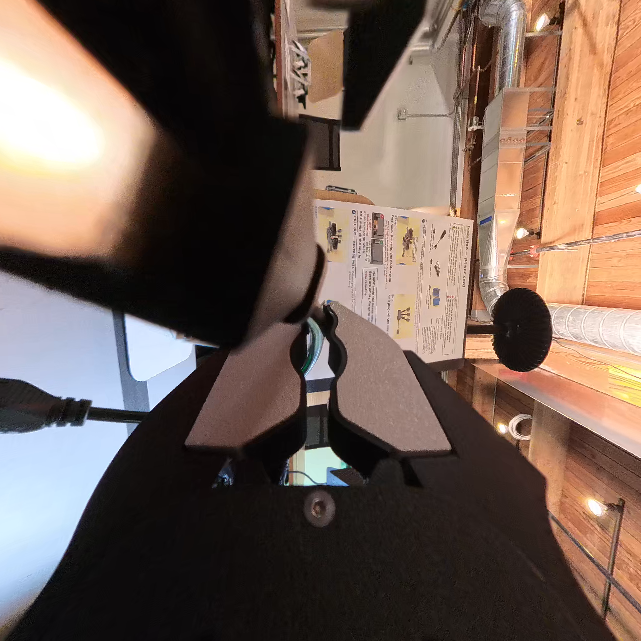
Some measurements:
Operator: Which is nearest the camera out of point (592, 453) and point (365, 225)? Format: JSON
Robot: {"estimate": "point (365, 225)"}
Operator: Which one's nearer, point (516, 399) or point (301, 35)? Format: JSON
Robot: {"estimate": "point (516, 399)"}
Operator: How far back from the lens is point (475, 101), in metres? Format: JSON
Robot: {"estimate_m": 3.30}
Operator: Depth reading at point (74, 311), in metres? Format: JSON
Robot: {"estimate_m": 0.29}
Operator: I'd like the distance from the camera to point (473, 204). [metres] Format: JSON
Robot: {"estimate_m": 4.32}
